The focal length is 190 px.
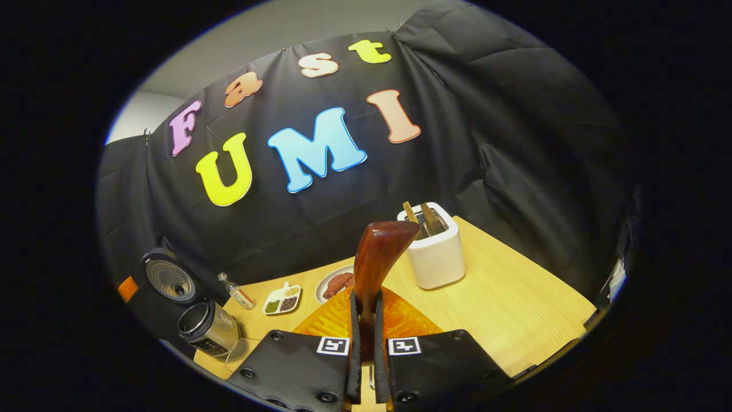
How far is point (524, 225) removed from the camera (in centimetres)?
57.1

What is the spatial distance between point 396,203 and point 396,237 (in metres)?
0.77

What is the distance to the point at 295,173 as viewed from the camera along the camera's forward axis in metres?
0.76

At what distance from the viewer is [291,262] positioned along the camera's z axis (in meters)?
0.82

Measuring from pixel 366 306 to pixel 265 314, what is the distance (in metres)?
0.64

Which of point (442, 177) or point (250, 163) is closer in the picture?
point (250, 163)

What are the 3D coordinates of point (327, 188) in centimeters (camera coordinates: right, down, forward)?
(-17.5, -10.7, 79.2)

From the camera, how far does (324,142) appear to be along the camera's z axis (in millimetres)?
754

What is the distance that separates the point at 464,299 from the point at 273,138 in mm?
964

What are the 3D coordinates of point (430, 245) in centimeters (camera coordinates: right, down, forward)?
(12.7, 8.1, 34.5)

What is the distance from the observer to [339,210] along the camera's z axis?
2.682 feet

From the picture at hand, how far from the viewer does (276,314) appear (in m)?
0.48

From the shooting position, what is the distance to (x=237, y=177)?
2.255ft

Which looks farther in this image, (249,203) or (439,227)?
(249,203)

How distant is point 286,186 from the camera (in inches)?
29.96

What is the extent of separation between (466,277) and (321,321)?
41.9cm

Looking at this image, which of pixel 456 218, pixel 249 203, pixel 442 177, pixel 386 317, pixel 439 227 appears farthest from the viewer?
pixel 442 177

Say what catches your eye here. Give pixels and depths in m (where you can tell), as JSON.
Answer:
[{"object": "plate", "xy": [322, 288], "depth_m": 0.552}, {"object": "divided dish", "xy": [282, 299], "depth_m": 0.546}, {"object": "wooden spoon", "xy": [378, 255], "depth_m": 0.099}, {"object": "chopstick holder", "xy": [437, 252], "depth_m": 0.348}, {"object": "small bottle", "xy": [235, 291], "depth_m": 0.508}, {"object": "wooden table", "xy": [514, 298]}]
